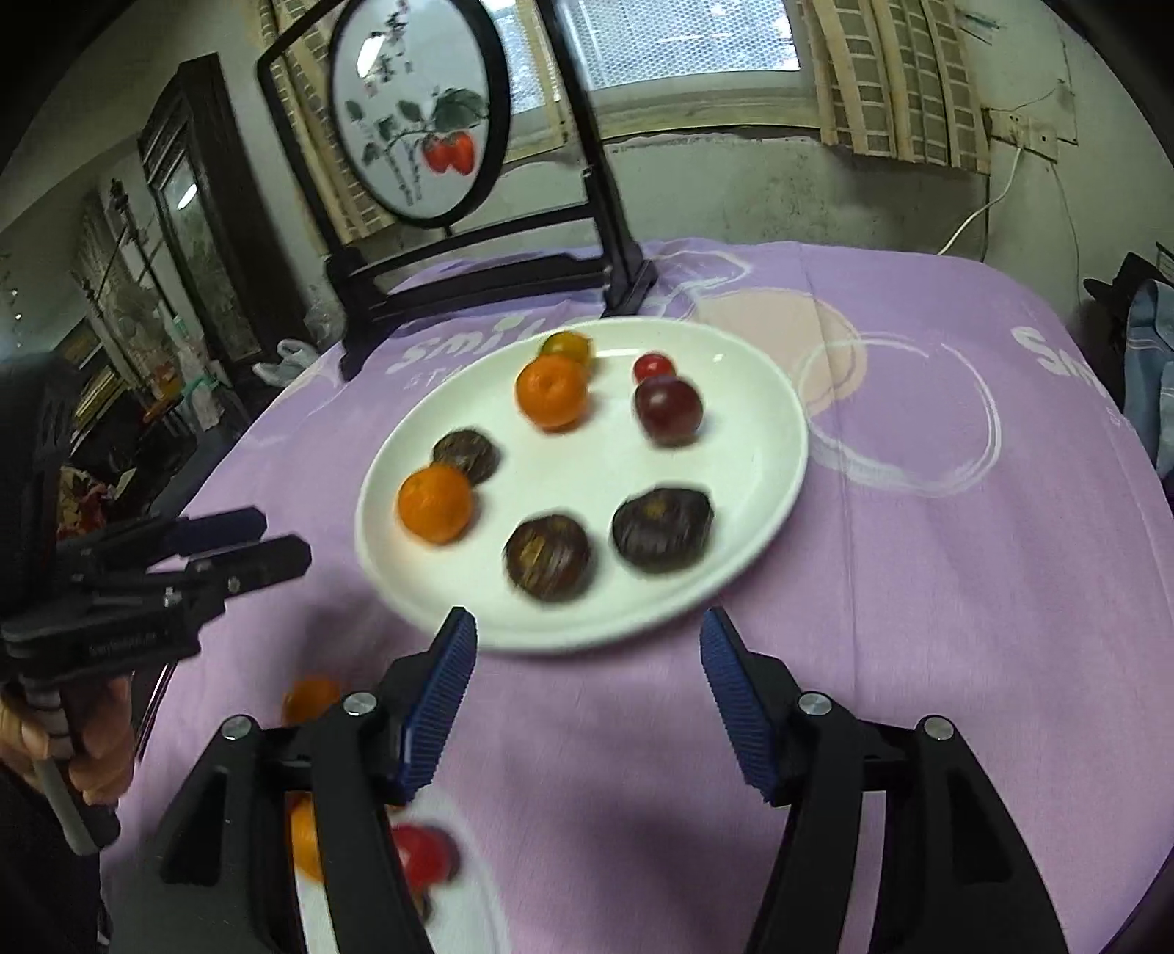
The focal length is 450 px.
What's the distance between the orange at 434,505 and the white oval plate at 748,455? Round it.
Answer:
Close to 0.17 m.
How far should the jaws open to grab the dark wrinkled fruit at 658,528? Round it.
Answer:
Approximately 0.04 m.
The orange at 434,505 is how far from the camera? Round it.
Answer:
The depth is 0.22 m.
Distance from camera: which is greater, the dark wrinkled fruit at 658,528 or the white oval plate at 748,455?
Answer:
The white oval plate is further away.
